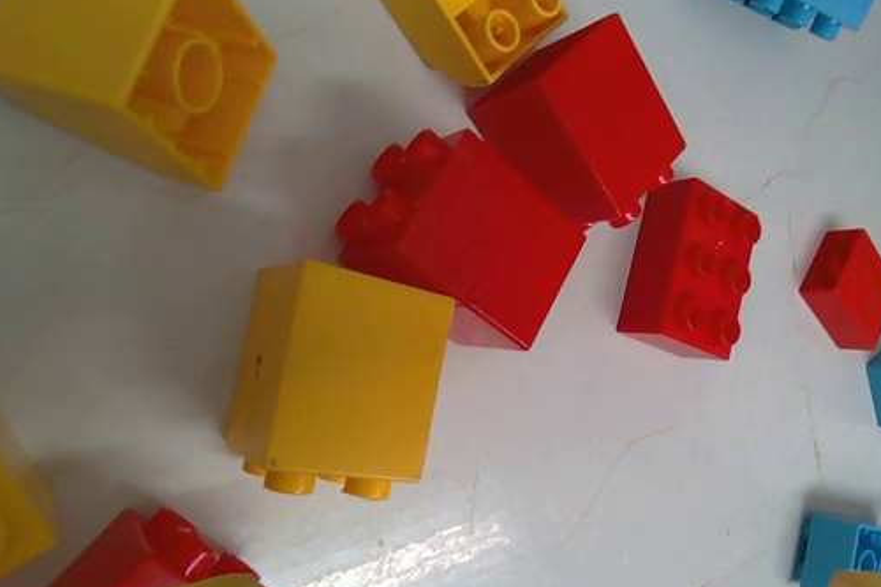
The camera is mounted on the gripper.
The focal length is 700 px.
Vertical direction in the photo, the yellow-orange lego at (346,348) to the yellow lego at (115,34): up.
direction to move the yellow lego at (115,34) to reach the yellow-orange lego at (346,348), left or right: right
